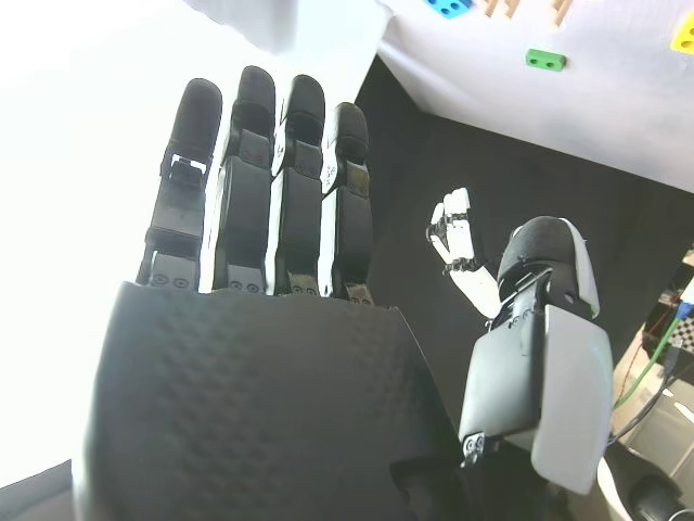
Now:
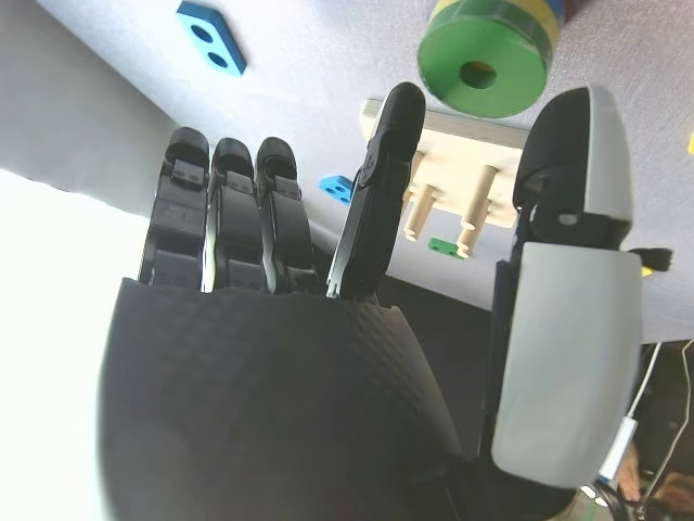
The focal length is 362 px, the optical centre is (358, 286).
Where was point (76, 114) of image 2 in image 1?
out of view
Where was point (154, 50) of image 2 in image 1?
out of view
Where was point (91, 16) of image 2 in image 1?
out of view
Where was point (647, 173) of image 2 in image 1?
out of view
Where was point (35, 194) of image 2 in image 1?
[196, 23]
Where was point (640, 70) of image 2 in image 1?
out of view
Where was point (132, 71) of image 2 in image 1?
out of view
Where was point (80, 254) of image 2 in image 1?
[226, 84]
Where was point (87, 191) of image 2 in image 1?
[230, 22]
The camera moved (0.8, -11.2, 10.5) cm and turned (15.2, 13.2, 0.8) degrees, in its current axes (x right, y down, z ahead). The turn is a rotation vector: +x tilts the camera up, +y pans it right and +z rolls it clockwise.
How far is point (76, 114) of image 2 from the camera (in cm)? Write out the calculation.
Same point in image 1: out of view, so can't triangulate
Depth by eye ≈ 32.7 cm
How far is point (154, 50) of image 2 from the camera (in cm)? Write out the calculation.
Same point in image 1: out of view, so can't triangulate
Depth by eye ≈ 25.3 cm
